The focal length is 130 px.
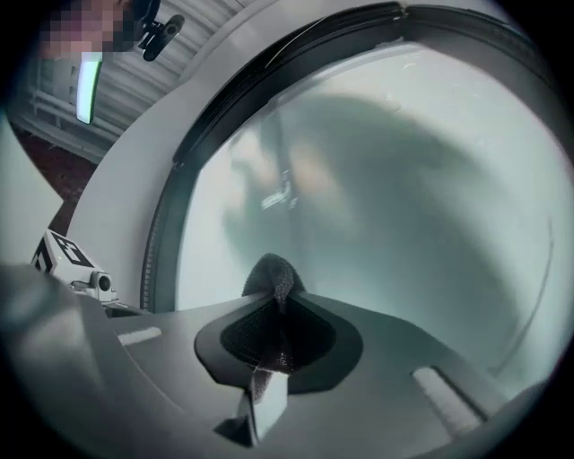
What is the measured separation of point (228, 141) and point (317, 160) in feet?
1.210

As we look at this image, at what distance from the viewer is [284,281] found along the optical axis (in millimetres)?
103

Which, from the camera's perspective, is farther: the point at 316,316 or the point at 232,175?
the point at 232,175

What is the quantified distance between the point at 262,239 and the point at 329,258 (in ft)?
0.264

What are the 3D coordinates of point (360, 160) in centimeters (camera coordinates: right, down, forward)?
(6.9, -6.2, 11.0)

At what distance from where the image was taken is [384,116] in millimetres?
103

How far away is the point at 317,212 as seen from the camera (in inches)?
4.81

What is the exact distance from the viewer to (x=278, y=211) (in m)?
0.151

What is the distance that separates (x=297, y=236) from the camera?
0.419 ft

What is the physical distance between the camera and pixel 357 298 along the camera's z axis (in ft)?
0.272

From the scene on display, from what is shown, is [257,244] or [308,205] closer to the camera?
[308,205]

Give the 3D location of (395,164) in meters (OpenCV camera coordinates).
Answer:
(0.092, -0.053, 0.089)

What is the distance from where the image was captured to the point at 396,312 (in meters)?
0.065

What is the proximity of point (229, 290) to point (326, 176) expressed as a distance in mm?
184

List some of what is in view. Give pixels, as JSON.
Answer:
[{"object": "cloth", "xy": [271, 277]}, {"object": "glass", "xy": [386, 198]}]

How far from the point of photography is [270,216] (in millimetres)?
157

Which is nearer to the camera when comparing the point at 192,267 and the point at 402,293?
the point at 402,293

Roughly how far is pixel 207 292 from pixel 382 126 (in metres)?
0.331
